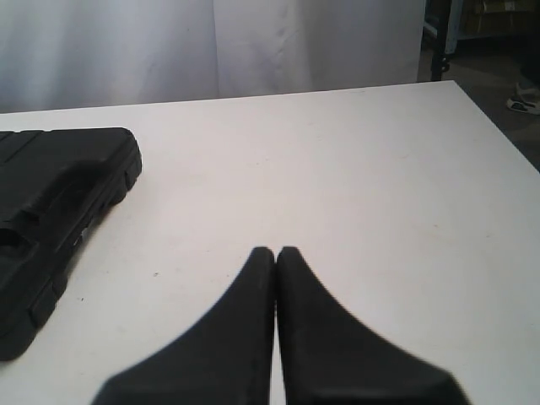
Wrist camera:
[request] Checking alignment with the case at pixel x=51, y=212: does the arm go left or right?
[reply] left
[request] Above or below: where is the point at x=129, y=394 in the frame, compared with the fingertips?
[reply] below
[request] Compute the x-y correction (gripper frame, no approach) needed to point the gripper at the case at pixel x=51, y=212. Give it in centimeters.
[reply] left: 20cm; down: 8cm
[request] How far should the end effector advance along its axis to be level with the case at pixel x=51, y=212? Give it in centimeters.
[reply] about 25cm
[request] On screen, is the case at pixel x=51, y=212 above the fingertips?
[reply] yes
